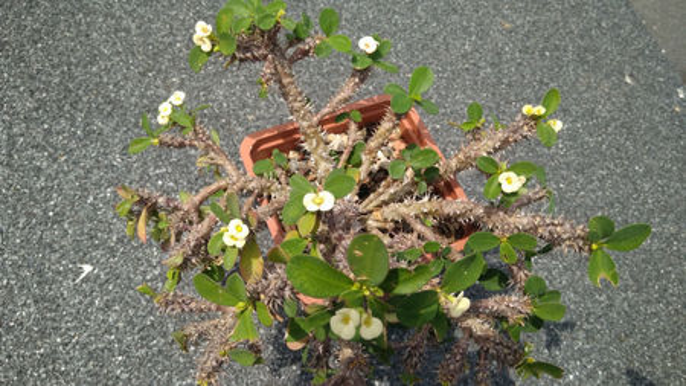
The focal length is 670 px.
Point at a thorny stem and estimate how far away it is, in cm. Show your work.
Location: (488, 145)
Edge pixels: (441, 171), (534, 121)
Size in pixels = sqrt((534 - 441)**2 + (171 - 121)**2) = 106 px
Physical size ~ 10.0 cm
Depth = focal length * physical size / size in pixels = 670 * 10.0 / 106 = 63.2 cm
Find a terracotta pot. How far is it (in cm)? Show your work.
Location: (330, 125)
Edge pixels: (241, 144), (439, 150)
Size in pixels = sqrt((439 - 241)**2 + (150 - 144)**2) = 198 px
Physical size ~ 22.3 cm
Depth = focal length * physical size / size in pixels = 670 * 22.3 / 198 = 75.5 cm
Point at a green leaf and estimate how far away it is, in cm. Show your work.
Location: (316, 276)
Edge pixels: (287, 266), (348, 289)
Size in pixels = sqrt((348 - 287)**2 + (289 - 266)**2) = 65 px
Physical size ~ 4.5 cm
Depth = focal length * physical size / size in pixels = 670 * 4.5 / 65 = 46.4 cm
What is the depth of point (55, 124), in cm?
93.7
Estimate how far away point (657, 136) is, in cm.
103.1
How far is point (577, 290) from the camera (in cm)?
89.4
